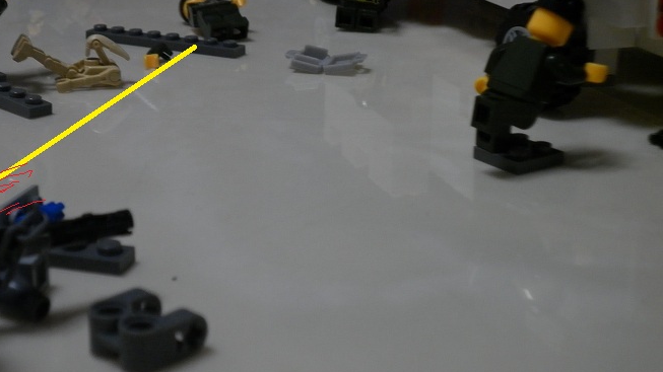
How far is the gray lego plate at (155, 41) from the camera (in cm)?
42.9
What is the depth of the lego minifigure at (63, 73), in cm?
37.8
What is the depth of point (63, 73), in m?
0.369
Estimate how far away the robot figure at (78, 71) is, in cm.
37.8
